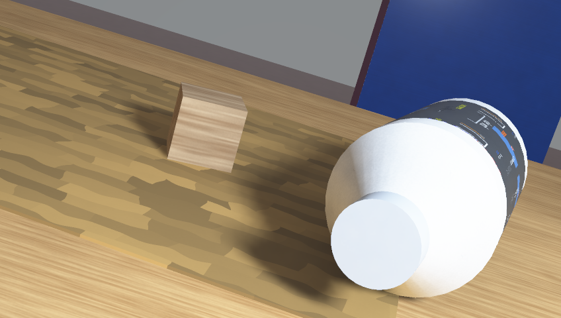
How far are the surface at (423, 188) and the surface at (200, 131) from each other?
approx. 15 cm
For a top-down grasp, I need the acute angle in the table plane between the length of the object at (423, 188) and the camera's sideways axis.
approx. 67°
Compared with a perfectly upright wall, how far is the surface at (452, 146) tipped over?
approx. 55°
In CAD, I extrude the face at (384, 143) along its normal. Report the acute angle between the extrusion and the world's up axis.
approx. 47°
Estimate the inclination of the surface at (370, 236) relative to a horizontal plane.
approx. 90°
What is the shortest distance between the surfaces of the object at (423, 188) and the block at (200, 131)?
approx. 7 cm
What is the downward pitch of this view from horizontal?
approx. 15°
